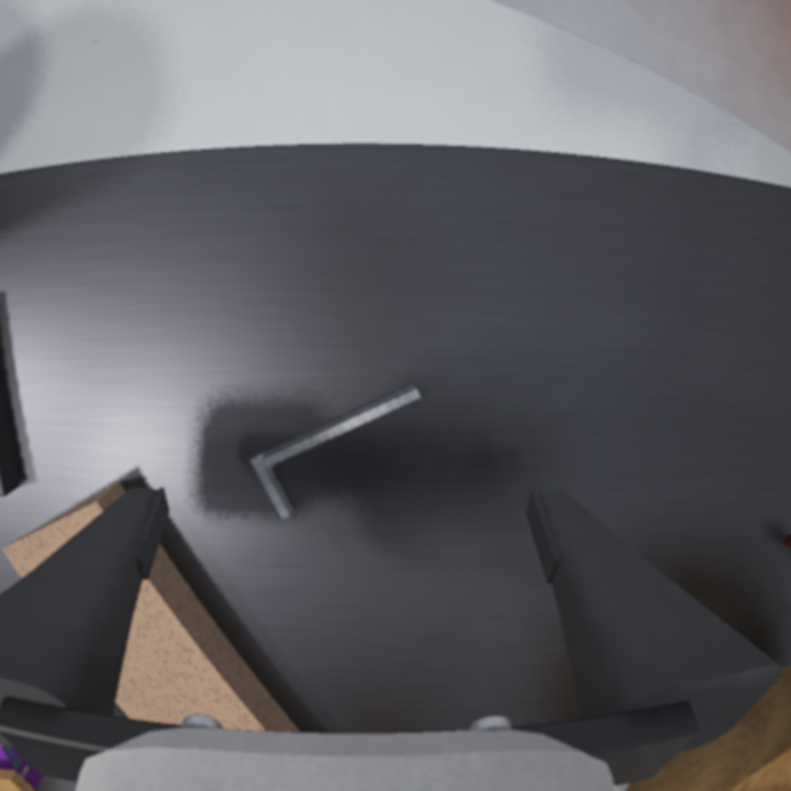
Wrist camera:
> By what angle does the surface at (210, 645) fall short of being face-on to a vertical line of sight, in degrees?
89°
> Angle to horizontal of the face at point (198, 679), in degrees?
17°
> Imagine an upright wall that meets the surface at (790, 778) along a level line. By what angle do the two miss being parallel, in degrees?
44°
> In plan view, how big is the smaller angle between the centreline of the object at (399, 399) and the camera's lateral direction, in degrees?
24°
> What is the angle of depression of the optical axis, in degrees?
78°
